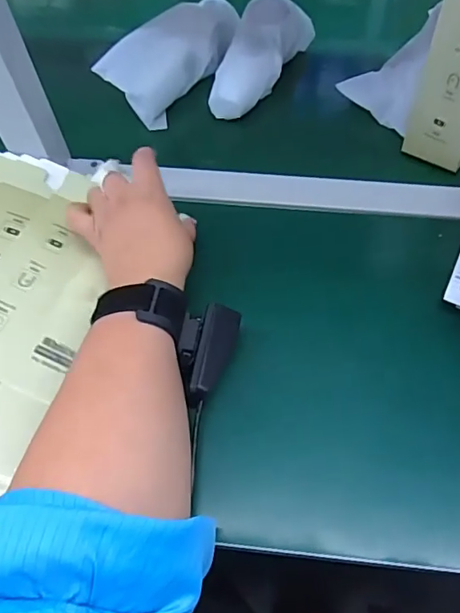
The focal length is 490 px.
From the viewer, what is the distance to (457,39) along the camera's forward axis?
0.404 metres

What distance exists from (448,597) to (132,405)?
0.870 meters

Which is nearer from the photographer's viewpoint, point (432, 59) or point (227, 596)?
point (432, 59)

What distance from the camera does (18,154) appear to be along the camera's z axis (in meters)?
0.470

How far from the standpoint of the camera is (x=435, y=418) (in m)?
0.363

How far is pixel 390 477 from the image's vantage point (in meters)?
0.341

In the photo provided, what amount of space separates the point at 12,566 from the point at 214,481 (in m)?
0.139

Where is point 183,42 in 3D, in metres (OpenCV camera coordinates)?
(-0.050, -0.290, 0.551)

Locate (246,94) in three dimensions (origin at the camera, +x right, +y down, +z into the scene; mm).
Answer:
(19, -228, 536)

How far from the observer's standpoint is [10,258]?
410 millimetres

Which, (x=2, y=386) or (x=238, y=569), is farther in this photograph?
(x=238, y=569)

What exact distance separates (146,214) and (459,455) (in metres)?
0.289

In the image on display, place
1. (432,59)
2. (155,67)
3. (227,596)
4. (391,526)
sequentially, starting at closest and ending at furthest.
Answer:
1. (391,526)
2. (432,59)
3. (155,67)
4. (227,596)

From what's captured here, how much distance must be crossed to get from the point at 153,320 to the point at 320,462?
161 mm

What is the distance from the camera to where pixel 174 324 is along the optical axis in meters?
0.338

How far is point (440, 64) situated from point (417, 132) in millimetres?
70

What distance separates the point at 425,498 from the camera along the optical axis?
32.8cm

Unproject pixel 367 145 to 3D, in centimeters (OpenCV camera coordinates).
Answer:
(15.1, -17.6, 53.5)

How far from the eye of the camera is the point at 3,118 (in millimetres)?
442

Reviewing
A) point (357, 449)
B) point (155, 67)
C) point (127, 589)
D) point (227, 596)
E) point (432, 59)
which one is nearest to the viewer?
point (127, 589)

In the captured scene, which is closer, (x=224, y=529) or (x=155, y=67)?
(x=224, y=529)

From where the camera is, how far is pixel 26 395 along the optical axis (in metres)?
0.357

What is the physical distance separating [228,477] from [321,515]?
0.069 metres
